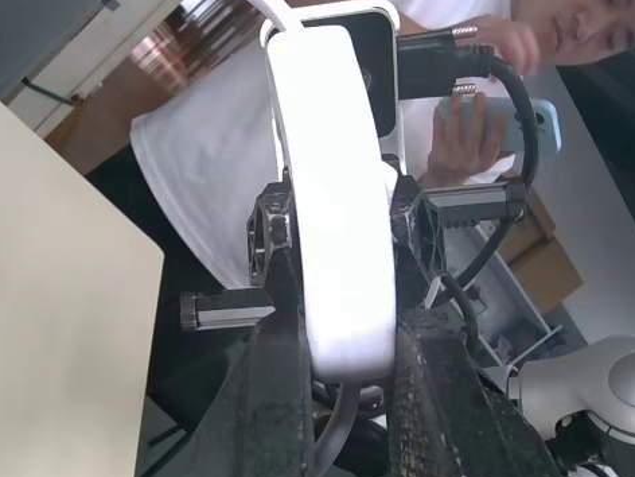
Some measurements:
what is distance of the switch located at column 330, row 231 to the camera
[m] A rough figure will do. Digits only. 0.08
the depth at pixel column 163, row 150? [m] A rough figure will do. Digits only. 0.82
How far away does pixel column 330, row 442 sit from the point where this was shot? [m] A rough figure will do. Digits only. 0.10
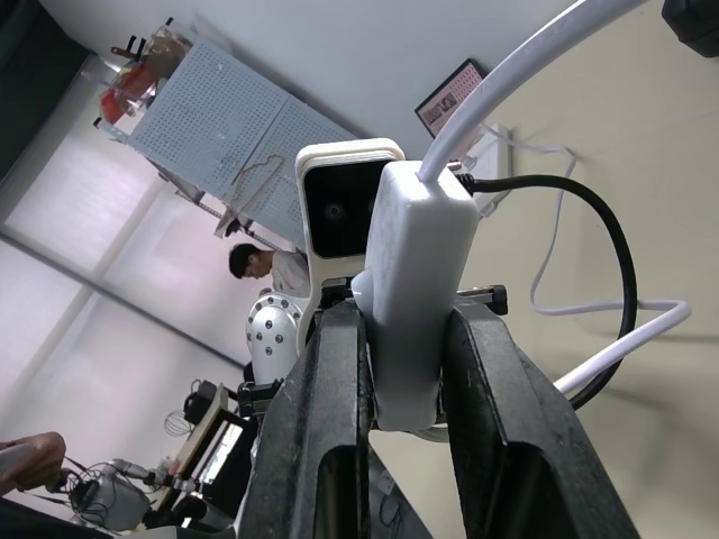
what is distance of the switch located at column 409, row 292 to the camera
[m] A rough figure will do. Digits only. 0.08
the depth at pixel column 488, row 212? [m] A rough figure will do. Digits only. 0.57
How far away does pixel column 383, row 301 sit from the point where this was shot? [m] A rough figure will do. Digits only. 0.08
